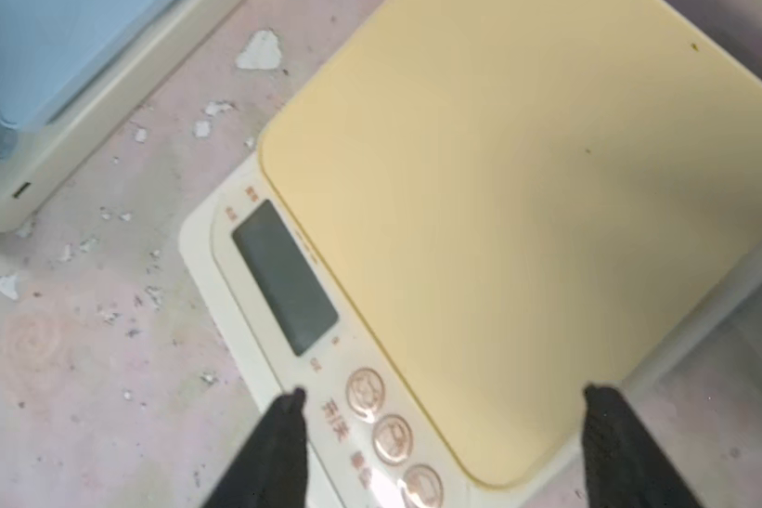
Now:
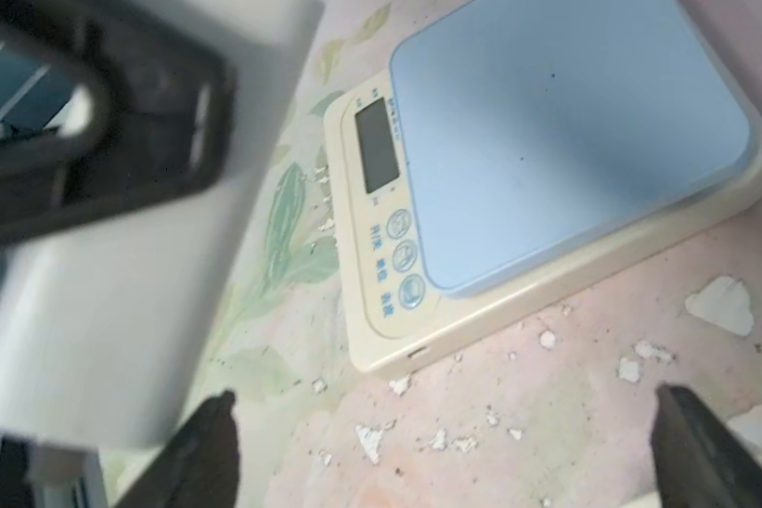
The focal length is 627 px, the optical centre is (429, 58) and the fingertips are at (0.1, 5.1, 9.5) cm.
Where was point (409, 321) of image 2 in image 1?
[6, 167]
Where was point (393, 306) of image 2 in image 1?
out of view
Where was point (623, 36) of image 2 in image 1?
out of view
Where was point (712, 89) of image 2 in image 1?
out of view
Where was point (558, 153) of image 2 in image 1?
out of view
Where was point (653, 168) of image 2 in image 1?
out of view
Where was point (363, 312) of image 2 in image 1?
out of view
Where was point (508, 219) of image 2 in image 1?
[65, 42]
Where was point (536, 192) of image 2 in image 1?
[83, 11]
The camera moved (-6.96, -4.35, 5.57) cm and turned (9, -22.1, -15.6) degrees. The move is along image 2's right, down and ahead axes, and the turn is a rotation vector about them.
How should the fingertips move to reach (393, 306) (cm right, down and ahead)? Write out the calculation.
Match in image 1: out of view, so can't triangulate
Depth ~ 25.0 cm
Right of the camera ~ -1.4 cm
Down from the camera ~ 9.2 cm
Offset = (right, down, depth) - fingertips = (-1.4, 9.2, 25.0) - (0.1, 5.1, 9.5) = (-1.5, 4.1, 15.5) cm
Between the fingers? no
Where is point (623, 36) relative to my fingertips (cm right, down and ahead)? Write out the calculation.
Match in image 1: out of view, so can't triangulate
Depth ~ 24.4 cm
Right of the camera = (x - centre x) * depth / focal length = (623 - 429) * 24.4 / 627 = 7.5 cm
Down from the camera = (y - centre y) * depth / focal length = (36 - 58) * 24.4 / 627 = -0.9 cm
Offset = (right, down, depth) - fingertips = (7.5, -0.9, 24.4) - (0.1, 5.1, 9.5) = (7.4, -6.0, 14.9) cm
Between the fingers? no
